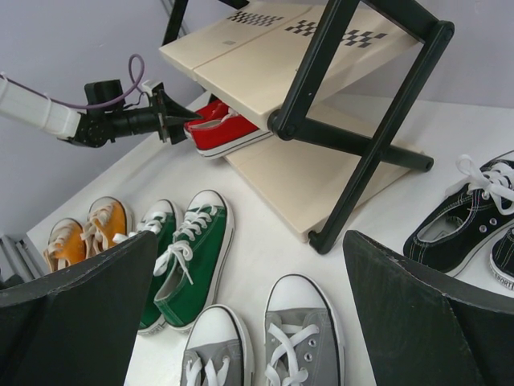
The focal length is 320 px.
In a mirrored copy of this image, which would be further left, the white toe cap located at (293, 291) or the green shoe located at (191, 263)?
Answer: the white toe cap
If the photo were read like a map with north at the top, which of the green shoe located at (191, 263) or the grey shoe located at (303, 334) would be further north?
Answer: the green shoe
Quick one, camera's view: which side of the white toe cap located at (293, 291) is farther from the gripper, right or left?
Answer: right
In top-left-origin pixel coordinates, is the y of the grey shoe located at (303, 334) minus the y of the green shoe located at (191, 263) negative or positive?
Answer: positive
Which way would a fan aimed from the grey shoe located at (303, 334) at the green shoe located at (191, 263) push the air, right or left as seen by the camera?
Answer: left
